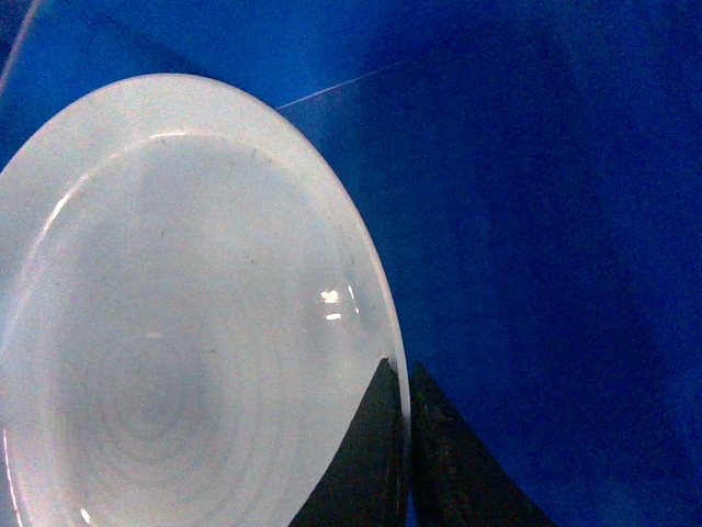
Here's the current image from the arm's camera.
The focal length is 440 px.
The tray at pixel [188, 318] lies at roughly 13.3 centimetres from the camera.
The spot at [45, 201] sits 15.3 centimetres from the camera.
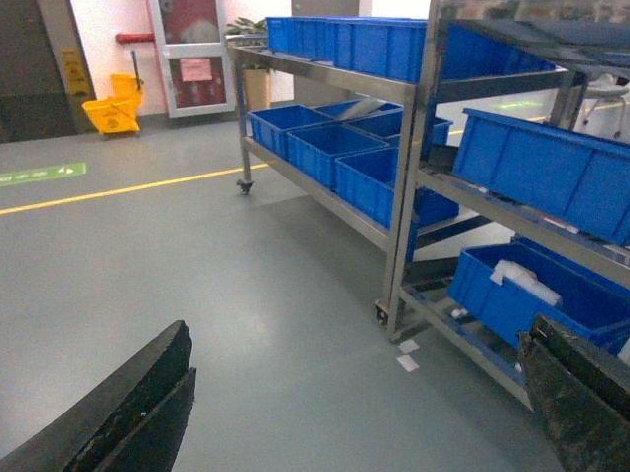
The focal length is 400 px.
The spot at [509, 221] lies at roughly 88.7 centimetres from the camera.
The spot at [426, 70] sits 100.4 centimetres from the camera.
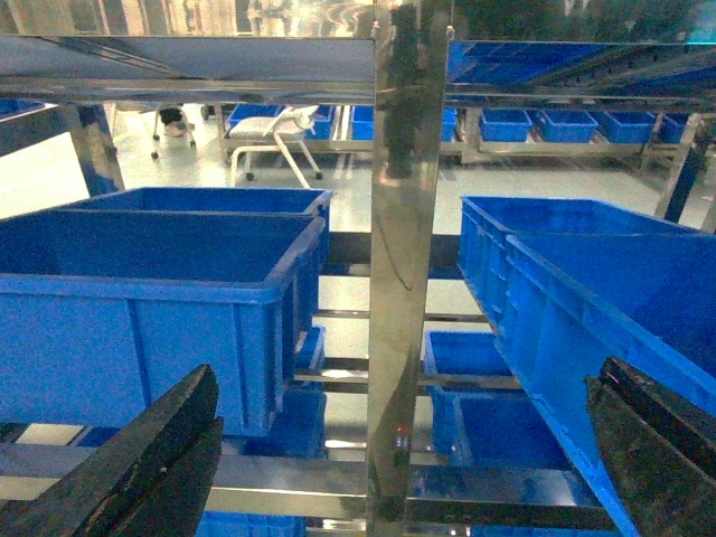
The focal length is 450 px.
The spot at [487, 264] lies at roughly 77.8 centimetres from the camera.
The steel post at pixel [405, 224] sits 27.8 centimetres from the camera.
